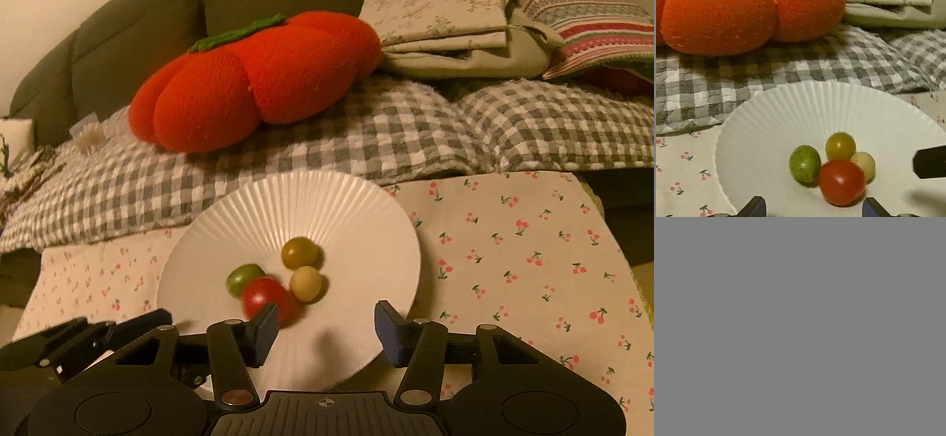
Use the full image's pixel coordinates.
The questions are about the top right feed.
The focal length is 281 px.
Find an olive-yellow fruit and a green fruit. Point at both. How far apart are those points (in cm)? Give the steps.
Olive-yellow fruit: at (840, 145), depth ≈ 24.9 cm
Green fruit: at (804, 163), depth ≈ 22.7 cm
Gap across the image ≈ 3.4 cm
Depth gap = 24.9 - 22.7 = 2.2 cm
Total distance = √(gap across the image² + depth gap²) = √(3.4² + 2.2²) = 4.0 cm
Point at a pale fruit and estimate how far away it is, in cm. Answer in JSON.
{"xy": [864, 164], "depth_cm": 23.7}
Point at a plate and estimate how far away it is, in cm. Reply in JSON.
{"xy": [757, 129], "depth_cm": 25.1}
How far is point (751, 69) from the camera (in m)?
0.31
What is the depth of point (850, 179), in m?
0.21
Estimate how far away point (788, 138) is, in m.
0.26
